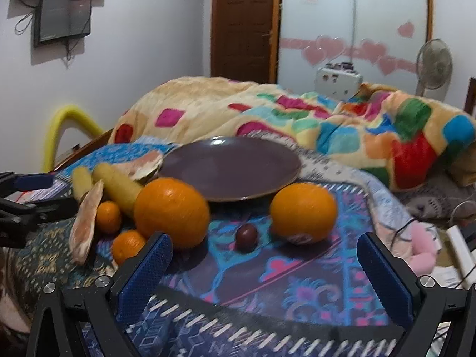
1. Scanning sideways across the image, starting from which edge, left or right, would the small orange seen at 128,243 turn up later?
Right.
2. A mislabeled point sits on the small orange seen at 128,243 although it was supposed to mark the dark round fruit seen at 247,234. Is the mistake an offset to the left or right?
Left.
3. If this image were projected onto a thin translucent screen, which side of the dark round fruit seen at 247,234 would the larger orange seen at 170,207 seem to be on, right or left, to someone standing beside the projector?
Left.
